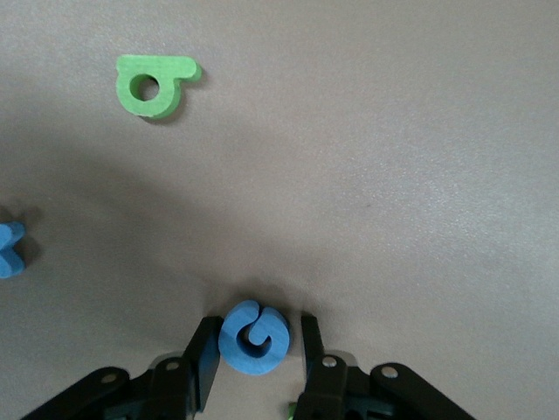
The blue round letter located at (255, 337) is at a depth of 15 centimetres.
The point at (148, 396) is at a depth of 9 centimetres.
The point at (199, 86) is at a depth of 14 centimetres.
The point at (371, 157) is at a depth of 15 centimetres.
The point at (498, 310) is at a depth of 16 centimetres.
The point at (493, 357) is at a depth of 16 centimetres.
